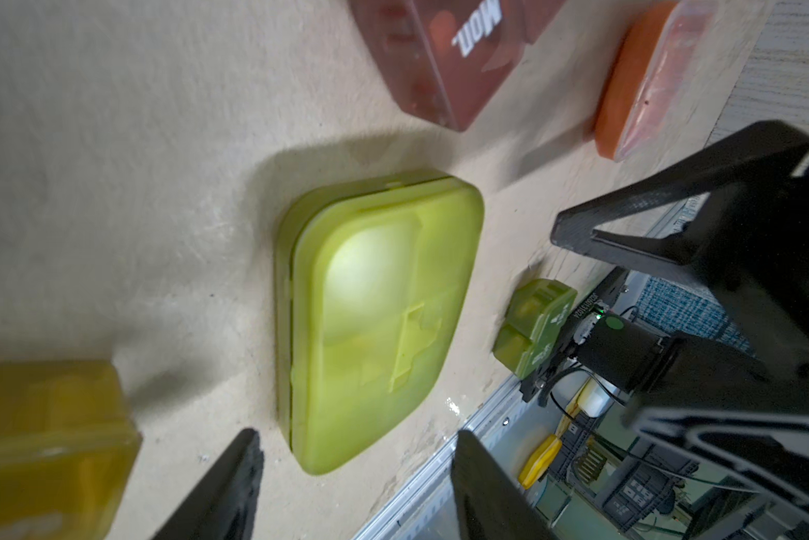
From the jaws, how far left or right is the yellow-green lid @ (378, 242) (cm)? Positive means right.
+0.4
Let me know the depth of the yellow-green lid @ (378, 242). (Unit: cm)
9.0
